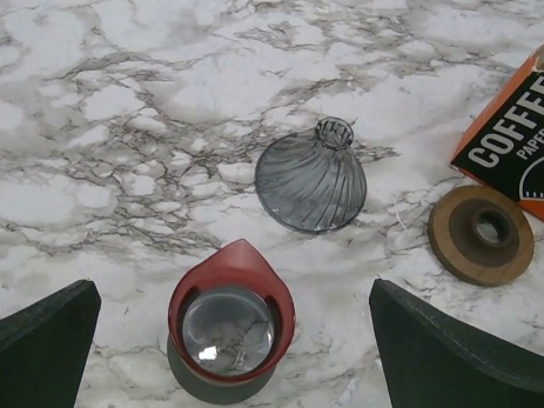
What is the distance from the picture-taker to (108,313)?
0.372 m

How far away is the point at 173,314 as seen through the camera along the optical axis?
0.867 feet

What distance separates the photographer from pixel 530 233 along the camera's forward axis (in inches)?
17.54

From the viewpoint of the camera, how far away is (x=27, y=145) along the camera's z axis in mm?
428

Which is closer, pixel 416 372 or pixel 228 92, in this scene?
pixel 416 372

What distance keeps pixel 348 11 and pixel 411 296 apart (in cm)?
50.3

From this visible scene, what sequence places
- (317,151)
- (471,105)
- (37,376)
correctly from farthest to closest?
(471,105) > (317,151) > (37,376)

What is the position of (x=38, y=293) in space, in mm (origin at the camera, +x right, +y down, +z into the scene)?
(-195, 74, 371)

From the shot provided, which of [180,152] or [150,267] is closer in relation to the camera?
[150,267]

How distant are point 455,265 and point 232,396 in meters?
0.230

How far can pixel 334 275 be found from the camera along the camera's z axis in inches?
16.28

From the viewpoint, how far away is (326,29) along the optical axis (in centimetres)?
54.0

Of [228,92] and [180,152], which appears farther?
[228,92]

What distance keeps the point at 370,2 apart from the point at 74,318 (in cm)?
54.8

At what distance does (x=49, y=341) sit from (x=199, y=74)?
1.363 feet

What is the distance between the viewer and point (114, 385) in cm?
34.9

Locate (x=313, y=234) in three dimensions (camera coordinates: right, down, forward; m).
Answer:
(0.038, 0.029, 0.428)

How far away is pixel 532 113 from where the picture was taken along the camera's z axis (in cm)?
39.6

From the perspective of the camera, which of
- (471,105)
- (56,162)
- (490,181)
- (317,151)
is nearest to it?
(317,151)

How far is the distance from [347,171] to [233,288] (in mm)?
203

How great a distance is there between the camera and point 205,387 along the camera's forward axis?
0.342 m

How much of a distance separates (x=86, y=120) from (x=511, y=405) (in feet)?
1.480

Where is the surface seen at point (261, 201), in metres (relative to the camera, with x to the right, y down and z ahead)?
(-0.010, -0.002, 0.434)
